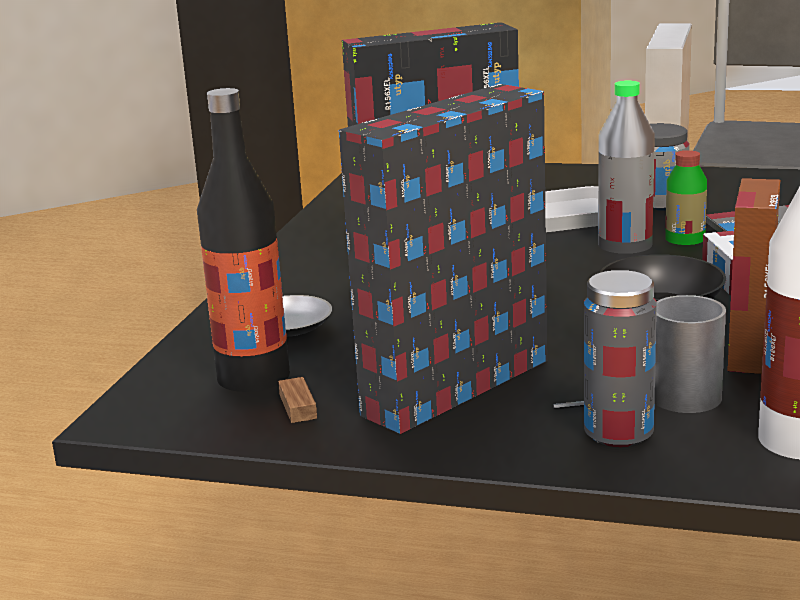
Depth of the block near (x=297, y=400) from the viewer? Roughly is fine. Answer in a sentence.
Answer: That's 49 inches.
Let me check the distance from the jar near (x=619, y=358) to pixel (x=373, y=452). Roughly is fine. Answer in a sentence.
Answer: It comes to 9 inches.
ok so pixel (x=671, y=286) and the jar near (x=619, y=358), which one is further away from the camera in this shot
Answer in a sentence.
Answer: That's pixel (x=671, y=286).
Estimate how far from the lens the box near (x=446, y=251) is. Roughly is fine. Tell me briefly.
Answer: Maybe 46 inches.
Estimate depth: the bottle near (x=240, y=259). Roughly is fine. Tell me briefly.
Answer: 49 inches or so.
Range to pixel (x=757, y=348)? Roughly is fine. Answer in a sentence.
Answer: Its depth is about 50 inches.
